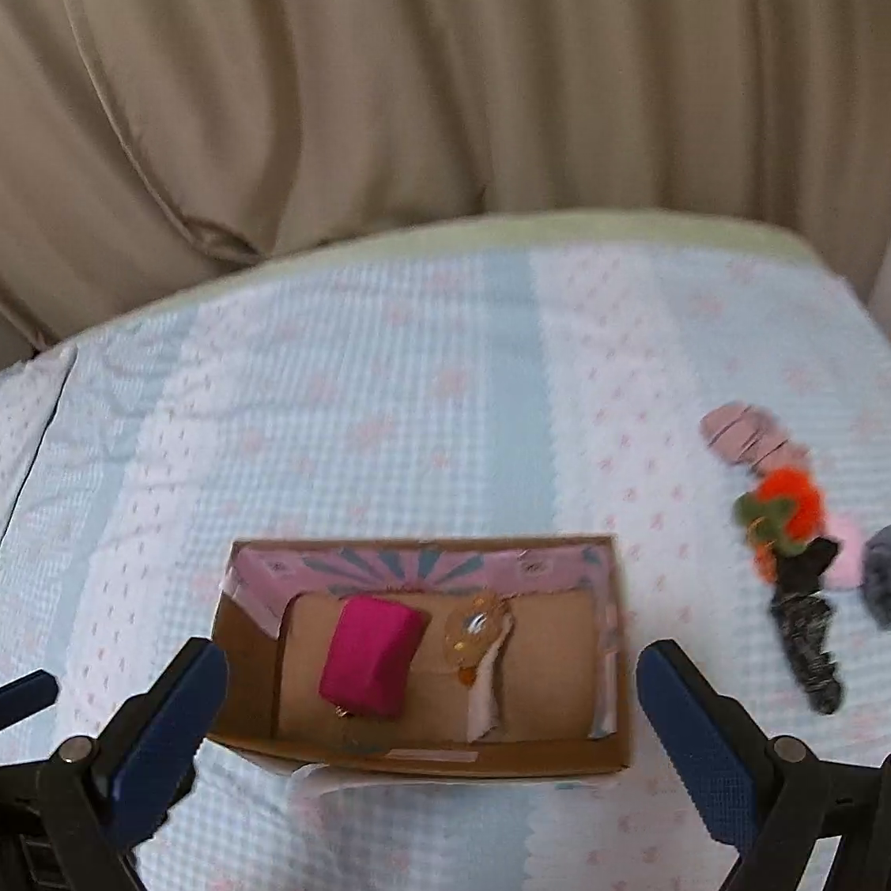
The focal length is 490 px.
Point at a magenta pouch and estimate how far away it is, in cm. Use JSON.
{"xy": [371, 662], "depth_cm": 36.3}
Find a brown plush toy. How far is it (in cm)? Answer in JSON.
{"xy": [477, 630], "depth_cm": 37.2}
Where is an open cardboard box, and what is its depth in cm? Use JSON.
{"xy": [245, 677], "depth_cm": 38.0}
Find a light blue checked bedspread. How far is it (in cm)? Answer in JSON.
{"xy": [389, 402], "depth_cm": 55.2}
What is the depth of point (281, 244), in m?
0.79
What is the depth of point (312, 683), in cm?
40.8
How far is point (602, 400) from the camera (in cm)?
49.1
